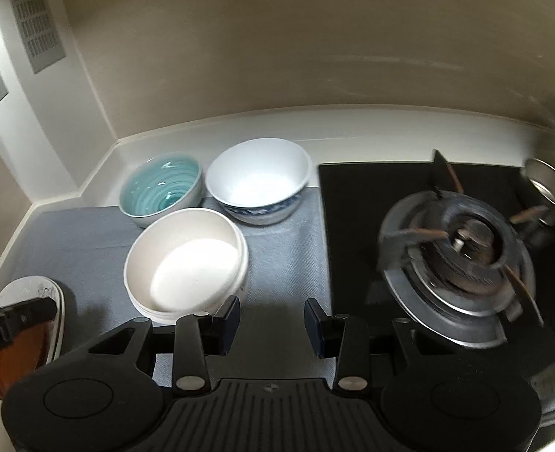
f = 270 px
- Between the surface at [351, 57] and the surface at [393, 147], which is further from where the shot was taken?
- the surface at [393, 147]
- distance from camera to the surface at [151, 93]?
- 40.4 cm
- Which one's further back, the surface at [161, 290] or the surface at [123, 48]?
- the surface at [123, 48]
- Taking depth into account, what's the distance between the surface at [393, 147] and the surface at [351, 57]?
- 15.8 cm
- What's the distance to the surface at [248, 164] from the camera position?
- 34.1 cm
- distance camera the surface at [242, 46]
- 35.3 cm
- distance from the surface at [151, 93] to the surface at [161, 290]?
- 33.6 cm
